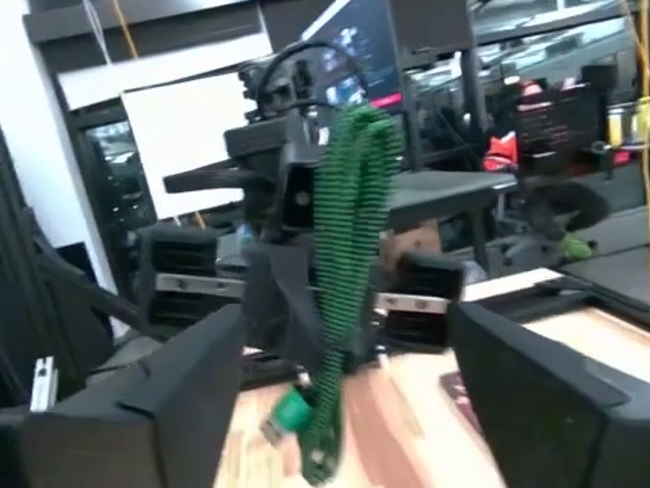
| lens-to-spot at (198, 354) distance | 7.5 cm |
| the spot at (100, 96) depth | 294.5 cm |
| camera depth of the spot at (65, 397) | 55.1 cm |
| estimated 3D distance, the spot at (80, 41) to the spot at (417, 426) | 332.9 cm |
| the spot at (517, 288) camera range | 70.5 cm |
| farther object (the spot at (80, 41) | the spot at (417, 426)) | the spot at (80, 41) |
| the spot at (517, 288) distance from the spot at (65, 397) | 67.2 cm |
